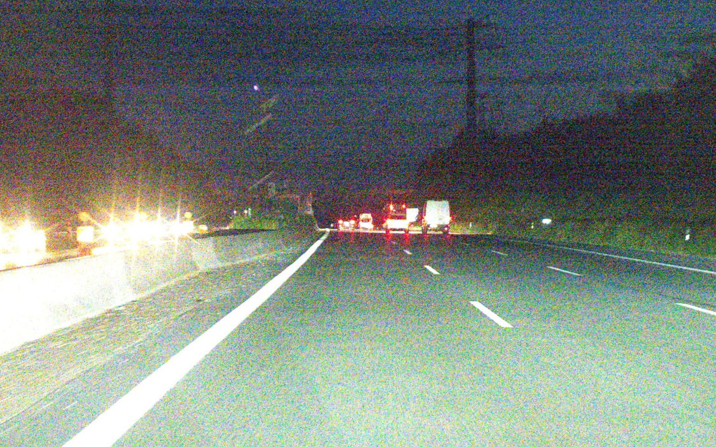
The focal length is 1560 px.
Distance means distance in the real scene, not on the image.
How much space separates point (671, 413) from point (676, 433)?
1.18 meters

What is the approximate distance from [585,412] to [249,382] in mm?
3183

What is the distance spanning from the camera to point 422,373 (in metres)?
14.5

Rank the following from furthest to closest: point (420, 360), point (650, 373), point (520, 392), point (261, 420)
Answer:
point (420, 360)
point (650, 373)
point (520, 392)
point (261, 420)

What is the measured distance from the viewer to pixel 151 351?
53.7 feet

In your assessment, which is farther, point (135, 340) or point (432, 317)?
point (432, 317)

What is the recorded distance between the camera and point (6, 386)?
43.1 feet

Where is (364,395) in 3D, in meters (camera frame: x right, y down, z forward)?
(0.05, 1.39, 12.65)

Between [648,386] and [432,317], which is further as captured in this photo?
[432,317]

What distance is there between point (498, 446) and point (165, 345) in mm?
7789

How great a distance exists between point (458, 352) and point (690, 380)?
3.21 meters

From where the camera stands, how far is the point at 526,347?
56.8ft

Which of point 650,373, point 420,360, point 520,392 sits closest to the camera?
point 520,392

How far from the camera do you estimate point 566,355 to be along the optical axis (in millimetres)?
16486

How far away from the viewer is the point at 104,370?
47.5 feet

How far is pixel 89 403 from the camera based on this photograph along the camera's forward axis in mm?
12038

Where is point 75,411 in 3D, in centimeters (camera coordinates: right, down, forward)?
(-209, 139, 1161)

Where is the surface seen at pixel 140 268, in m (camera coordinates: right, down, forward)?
(-3.72, 0.76, 26.80)

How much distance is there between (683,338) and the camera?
61.8 ft

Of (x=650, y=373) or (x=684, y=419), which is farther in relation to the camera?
(x=650, y=373)

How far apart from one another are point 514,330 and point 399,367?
16.0ft

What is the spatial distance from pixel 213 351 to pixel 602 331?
564 centimetres

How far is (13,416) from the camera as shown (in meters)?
11.2
